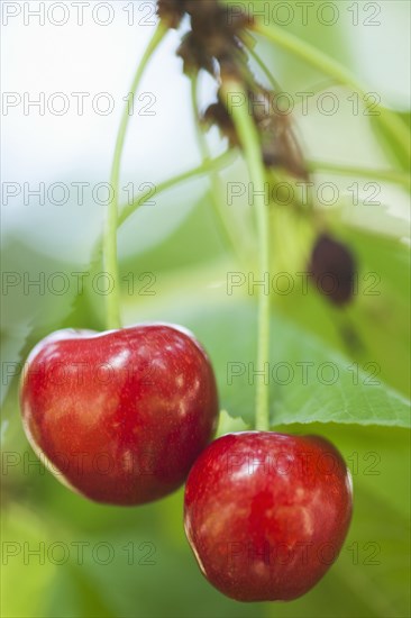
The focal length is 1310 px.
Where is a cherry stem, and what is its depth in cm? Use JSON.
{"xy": [262, 228], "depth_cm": 16.2}
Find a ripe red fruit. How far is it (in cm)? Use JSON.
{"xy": [119, 410], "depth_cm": 15.6}
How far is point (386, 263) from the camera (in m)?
0.218
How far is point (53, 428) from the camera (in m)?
0.159
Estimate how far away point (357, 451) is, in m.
0.182
